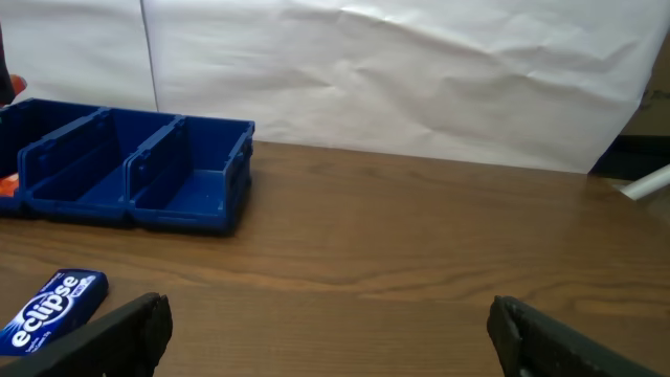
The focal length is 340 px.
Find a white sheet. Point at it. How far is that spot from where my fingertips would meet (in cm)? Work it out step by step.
Where the fingertips would meet: pixel (336, 293), depth: about 9.8 cm
White sheet: pixel (398, 72), depth: about 49.9 cm
Ahead = object depth - fingertip depth = 49.9 - 9.8 = 40.1 cm
Right of the fingertips: about 9.2 cm
Down from the fingertips: about -20.4 cm
Straight-line distance = sqrt(ahead^2 + right^2 + down^2) = sqrt(40.1^2 + 9.2^2 + (-20.4)^2) = 45.9 cm
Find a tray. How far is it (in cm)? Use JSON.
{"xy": [137, 167], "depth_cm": 32.4}
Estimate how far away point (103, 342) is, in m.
0.07
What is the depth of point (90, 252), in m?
0.32
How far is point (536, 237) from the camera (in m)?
0.40
